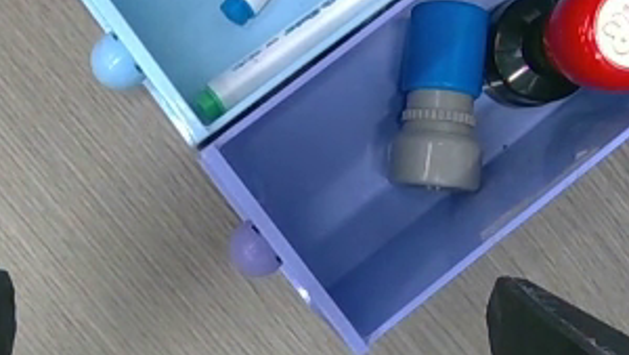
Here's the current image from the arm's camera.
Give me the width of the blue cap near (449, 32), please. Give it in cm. 2.7 cm
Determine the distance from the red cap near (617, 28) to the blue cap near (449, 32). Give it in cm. 5.9 cm
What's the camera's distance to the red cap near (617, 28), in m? 0.236 m
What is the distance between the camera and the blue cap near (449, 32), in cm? 28.0 cm
